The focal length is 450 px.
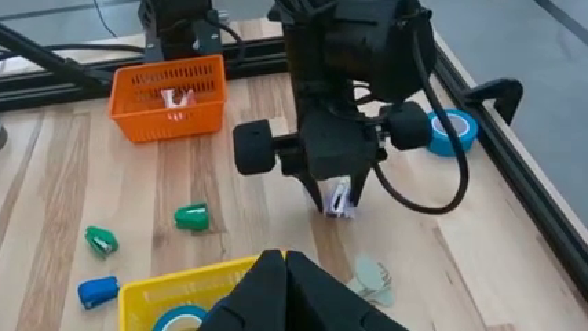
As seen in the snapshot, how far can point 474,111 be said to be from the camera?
60.0 centimetres

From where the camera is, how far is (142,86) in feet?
2.084

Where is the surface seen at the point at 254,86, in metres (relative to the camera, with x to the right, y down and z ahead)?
(-0.062, -0.118, 0.675)

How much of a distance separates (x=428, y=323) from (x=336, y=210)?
0.474 feet

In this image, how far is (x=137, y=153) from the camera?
0.577m

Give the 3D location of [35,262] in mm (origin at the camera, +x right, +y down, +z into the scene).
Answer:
(-284, 106, 455)

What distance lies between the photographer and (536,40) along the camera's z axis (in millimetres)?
2336

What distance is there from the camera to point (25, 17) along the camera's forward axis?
272.9 cm

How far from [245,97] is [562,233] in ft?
1.372

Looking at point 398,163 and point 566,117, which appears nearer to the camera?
point 398,163

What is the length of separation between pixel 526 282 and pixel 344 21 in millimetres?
297

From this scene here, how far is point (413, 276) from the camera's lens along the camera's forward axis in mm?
446

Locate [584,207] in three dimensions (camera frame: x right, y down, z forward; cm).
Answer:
(95.2, 14.2, 158.7)

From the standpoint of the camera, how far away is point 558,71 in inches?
84.41

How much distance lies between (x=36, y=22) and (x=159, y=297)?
2908 mm

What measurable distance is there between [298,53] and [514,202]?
0.963ft

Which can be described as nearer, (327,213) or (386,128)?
(386,128)

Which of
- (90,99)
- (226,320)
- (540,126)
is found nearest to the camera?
(226,320)

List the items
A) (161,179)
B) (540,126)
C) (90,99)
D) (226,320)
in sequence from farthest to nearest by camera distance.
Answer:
(540,126), (90,99), (161,179), (226,320)

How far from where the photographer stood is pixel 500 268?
1.482 ft

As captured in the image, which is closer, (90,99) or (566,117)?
(90,99)

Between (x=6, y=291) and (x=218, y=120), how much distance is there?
31.8 centimetres

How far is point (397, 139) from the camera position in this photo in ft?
1.424
